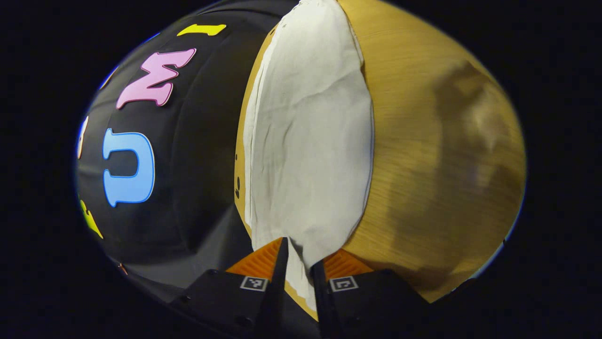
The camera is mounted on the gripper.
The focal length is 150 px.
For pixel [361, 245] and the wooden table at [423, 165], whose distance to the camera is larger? pixel [361, 245]
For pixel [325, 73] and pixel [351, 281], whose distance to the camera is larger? pixel [325, 73]
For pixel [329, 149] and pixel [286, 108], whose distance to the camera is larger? pixel [286, 108]
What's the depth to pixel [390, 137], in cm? 8.0
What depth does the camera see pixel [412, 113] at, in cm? 6.4
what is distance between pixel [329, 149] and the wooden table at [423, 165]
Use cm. 7.4
